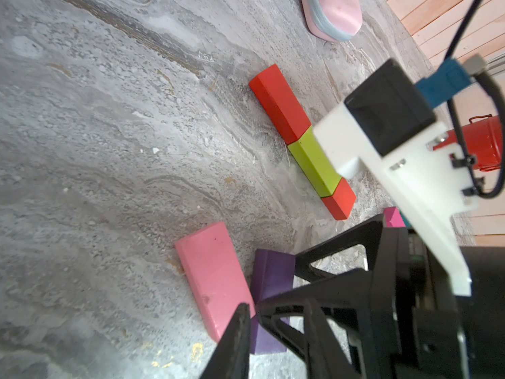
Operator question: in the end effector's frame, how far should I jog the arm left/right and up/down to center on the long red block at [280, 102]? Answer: 3 millimetres right and 56 millimetres up
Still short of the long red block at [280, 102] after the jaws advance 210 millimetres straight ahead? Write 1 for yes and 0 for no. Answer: 0
